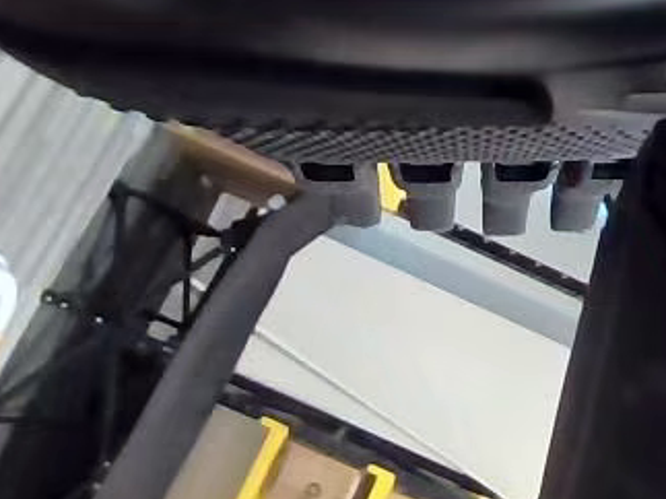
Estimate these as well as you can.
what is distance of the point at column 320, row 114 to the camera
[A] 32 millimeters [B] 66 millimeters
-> [B]
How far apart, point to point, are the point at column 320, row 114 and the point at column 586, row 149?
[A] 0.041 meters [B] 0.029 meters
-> [A]
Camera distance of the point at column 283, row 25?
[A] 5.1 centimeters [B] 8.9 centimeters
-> [A]
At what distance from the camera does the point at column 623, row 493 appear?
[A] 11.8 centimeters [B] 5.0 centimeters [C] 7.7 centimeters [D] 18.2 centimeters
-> [B]
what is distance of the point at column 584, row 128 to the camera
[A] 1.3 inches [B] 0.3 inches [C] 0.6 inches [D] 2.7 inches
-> [D]
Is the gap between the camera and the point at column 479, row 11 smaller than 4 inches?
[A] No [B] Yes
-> [B]
